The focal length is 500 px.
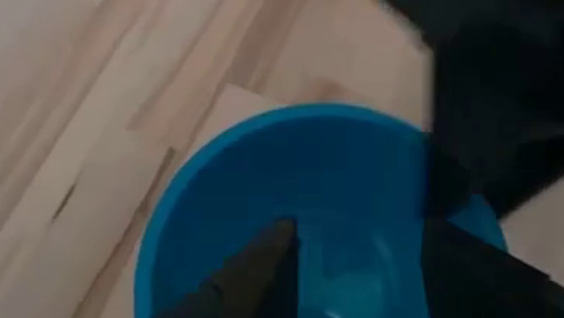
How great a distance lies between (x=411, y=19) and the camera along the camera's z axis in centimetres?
12.8

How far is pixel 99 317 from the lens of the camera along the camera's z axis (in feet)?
0.863

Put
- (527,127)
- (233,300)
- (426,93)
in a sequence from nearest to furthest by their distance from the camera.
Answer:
(233,300) < (527,127) < (426,93)

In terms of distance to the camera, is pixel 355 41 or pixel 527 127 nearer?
pixel 527 127

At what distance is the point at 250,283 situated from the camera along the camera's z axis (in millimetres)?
74

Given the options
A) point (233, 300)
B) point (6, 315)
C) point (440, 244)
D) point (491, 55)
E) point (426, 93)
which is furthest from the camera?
point (426, 93)

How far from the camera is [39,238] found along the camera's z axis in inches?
10.92

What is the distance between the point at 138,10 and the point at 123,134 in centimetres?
8.5

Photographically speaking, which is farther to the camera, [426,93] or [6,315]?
[426,93]

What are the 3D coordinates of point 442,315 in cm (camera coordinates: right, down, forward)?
(3.0, 2.9, 9.1)

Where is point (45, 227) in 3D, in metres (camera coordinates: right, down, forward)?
(-0.126, 0.036, 0.279)

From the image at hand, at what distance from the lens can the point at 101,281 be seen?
10.60 inches

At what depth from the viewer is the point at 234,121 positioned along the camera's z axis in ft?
0.981

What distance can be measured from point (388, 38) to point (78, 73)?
0.192 meters

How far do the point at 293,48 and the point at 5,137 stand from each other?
0.174 m

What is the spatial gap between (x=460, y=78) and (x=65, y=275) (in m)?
0.228

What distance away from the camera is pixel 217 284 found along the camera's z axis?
0.073 m

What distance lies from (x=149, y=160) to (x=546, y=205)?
0.230 m

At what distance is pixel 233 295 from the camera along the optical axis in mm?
70

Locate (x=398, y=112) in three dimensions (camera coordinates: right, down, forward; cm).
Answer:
(7.1, -2.8, 30.0)

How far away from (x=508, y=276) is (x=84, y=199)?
0.254 meters

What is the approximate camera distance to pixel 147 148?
0.964ft

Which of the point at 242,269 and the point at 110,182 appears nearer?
the point at 242,269
